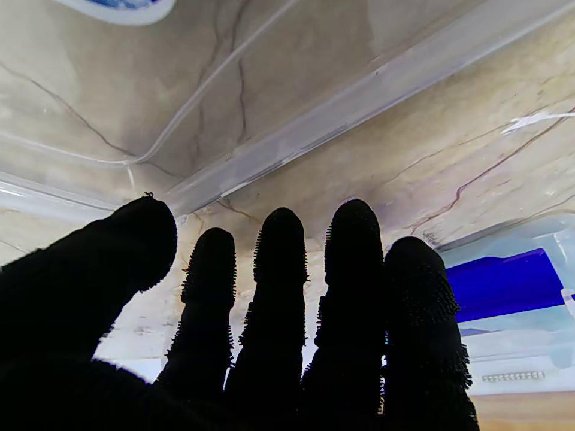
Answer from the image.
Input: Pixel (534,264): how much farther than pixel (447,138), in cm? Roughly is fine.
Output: 6 cm
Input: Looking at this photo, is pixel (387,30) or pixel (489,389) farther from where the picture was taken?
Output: pixel (489,389)
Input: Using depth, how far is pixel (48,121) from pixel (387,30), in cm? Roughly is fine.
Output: 9 cm
